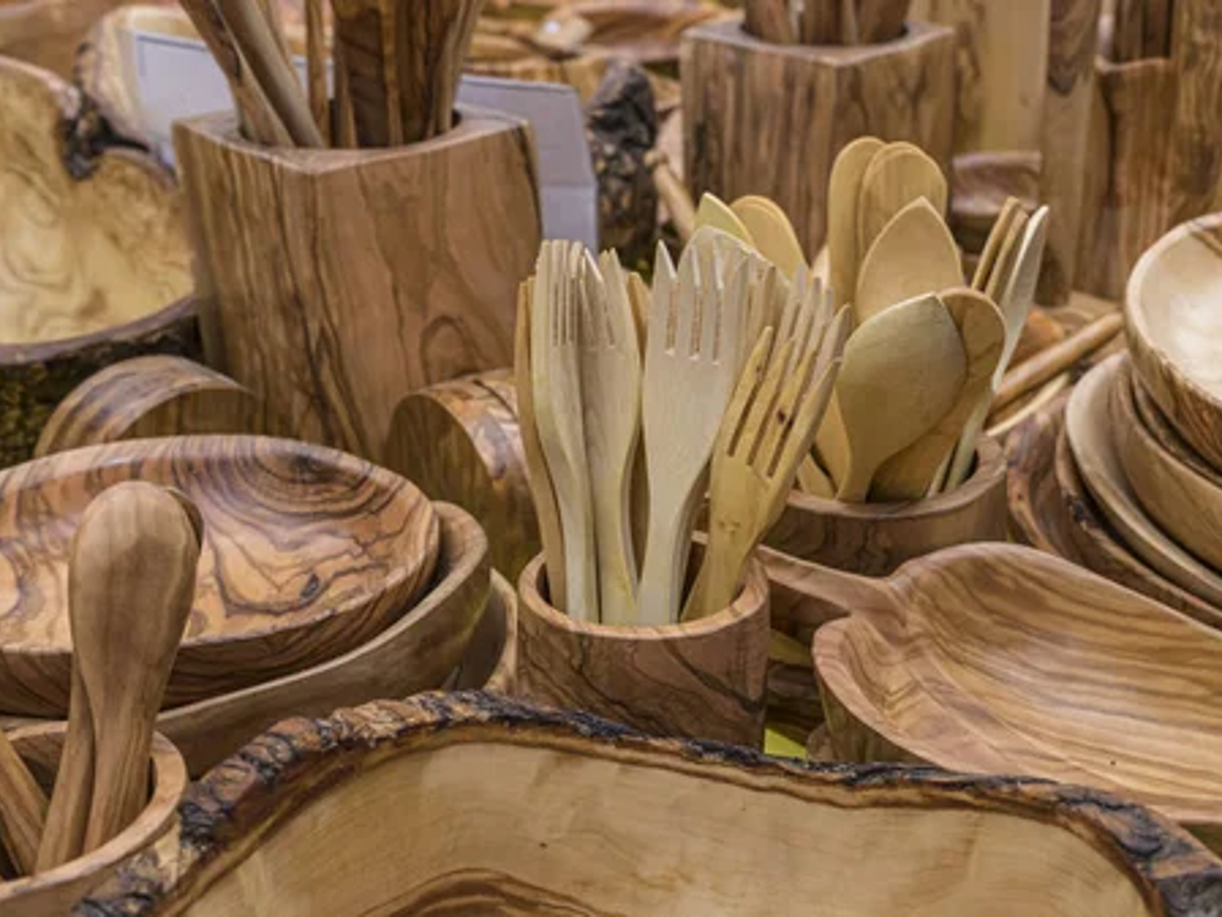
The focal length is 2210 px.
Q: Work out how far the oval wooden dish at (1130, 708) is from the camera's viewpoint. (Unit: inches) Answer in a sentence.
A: Seen from the camera, the oval wooden dish at (1130, 708) lies at a depth of 28.5 inches.
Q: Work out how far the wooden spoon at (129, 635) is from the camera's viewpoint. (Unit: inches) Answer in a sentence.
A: Seen from the camera, the wooden spoon at (129, 635) lies at a depth of 22.4 inches.
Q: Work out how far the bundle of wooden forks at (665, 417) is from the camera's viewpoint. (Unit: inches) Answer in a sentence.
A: Seen from the camera, the bundle of wooden forks at (665, 417) lies at a depth of 26.4 inches.
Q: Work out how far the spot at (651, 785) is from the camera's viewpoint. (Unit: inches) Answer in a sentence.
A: Seen from the camera, the spot at (651, 785) lies at a depth of 24.4 inches.
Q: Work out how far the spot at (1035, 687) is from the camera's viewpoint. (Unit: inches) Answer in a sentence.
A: Seen from the camera, the spot at (1035, 687) lies at a depth of 29.0 inches.
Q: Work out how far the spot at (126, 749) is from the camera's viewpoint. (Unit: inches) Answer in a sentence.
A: Seen from the camera, the spot at (126, 749) lies at a depth of 22.7 inches.
